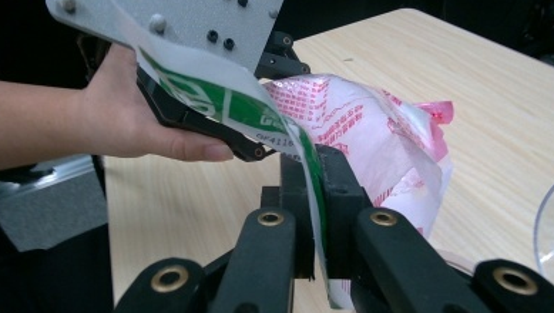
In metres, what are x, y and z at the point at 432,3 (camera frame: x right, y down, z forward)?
(0.697, -0.687, 1.352)

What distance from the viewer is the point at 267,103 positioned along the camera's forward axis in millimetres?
89

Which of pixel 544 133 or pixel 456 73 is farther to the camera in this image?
pixel 456 73

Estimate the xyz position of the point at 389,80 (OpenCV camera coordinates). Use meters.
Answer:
(0.162, -0.109, 0.438)

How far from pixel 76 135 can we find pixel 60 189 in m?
1.373

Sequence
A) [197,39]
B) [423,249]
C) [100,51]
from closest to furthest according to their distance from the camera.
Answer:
[423,249] < [197,39] < [100,51]

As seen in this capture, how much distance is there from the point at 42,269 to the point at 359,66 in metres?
0.503

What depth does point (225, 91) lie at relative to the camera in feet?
0.285

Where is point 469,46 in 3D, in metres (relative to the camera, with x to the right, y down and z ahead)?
(0.308, -0.177, 0.482)

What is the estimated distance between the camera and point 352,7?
4.350 ft

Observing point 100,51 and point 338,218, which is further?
point 100,51

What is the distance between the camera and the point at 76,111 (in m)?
0.203

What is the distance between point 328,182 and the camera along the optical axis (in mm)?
83

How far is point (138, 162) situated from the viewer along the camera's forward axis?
0.378 meters

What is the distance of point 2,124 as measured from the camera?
8.50 inches

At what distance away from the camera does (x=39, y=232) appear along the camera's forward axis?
1.185 metres

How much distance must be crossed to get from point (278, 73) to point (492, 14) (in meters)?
1.505

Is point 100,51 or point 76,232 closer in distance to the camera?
point 100,51

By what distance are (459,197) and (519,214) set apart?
50 mm

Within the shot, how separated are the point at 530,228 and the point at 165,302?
0.323m

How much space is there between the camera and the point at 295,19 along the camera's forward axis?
1.197m

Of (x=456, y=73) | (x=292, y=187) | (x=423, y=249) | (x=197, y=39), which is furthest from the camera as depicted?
(x=456, y=73)
